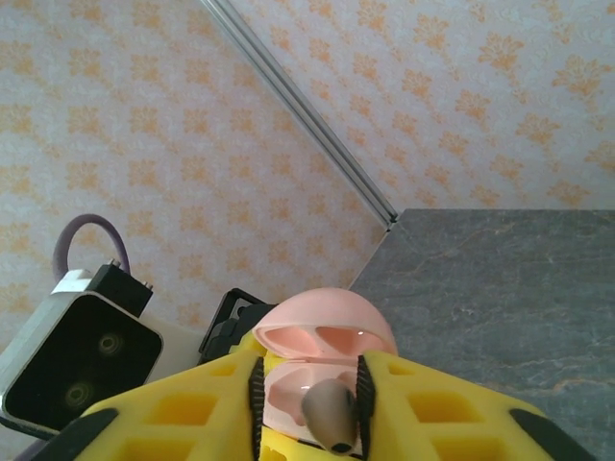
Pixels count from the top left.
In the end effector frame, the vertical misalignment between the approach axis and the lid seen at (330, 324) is 0.007 metres up.
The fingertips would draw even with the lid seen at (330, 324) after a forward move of 0.008 metres.
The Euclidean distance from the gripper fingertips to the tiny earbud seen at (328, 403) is 0.009 metres.
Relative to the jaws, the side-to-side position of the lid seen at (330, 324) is 0.005 metres to the right.
